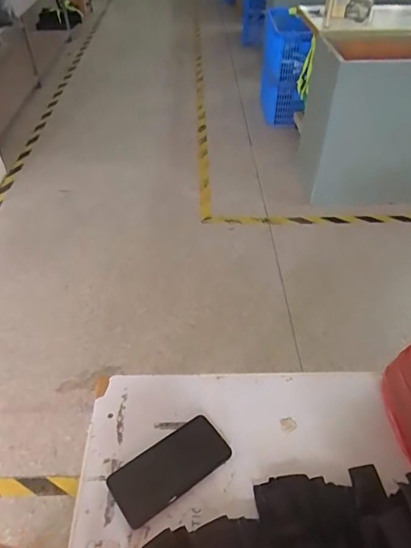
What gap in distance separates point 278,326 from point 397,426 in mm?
1146

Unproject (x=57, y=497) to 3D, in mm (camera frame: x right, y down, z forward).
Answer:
(-442, 667, 1282)

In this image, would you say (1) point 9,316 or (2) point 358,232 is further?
(2) point 358,232

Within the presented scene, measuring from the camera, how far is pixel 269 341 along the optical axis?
1.76 m

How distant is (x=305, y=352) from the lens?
1707 mm

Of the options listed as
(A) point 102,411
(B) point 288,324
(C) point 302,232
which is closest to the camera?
(A) point 102,411

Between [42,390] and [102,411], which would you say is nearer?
[102,411]

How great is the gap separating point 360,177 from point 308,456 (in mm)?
2016

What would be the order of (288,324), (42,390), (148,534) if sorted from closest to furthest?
(148,534)
(42,390)
(288,324)

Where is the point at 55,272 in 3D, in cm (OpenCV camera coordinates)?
(-73.5, -0.7, 210.4)

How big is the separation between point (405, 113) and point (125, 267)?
5.225 feet

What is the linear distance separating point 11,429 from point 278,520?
1.24 m

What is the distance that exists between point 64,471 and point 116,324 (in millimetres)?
619

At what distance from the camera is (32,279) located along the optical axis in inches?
81.14

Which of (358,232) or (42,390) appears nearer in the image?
(42,390)

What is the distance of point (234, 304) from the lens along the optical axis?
185.9cm

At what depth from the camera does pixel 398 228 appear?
2285mm

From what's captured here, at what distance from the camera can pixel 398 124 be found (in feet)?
7.18

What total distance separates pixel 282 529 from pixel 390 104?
2145 mm

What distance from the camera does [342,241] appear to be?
87.44 inches

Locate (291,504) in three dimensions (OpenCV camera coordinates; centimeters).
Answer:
(11.1, 29.6, 55.0)

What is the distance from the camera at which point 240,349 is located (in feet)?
5.80

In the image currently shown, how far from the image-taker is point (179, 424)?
65.3cm
